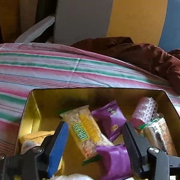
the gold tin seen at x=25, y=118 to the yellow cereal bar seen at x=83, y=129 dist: 9.8cm
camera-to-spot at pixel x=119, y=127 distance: 21.7cm
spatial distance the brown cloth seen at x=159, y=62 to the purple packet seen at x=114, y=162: 33.1cm
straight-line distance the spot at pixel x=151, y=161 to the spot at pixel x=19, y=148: 16.3cm
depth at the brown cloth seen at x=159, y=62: 36.1cm
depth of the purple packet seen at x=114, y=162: 16.0cm
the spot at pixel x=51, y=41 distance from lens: 90.5cm
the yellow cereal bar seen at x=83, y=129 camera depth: 20.9cm
